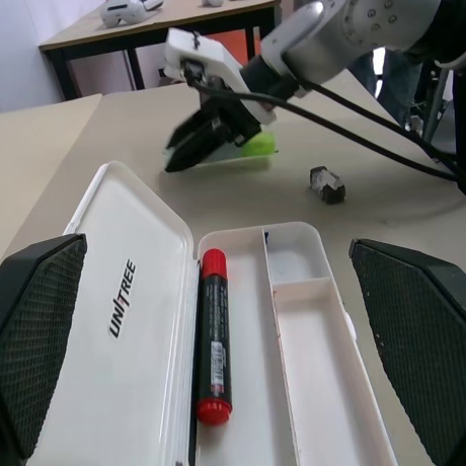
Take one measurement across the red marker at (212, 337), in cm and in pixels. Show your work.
True size ≈ 1.7 cm
Edge pixels: (197, 337), (228, 337)
Apparent size = 228 - 197 = 31 px
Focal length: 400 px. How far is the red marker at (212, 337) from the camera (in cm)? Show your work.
Distance = focal length · true size / apparent size = 400 · 1.7 / 31 = 21.9 cm
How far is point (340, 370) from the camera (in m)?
0.203
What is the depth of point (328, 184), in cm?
30.5
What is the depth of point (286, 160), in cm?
37.9
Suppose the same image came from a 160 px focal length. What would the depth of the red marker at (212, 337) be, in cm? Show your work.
Distance = focal length · true size / apparent size = 160 · 1.7 / 31 = 8.8 cm
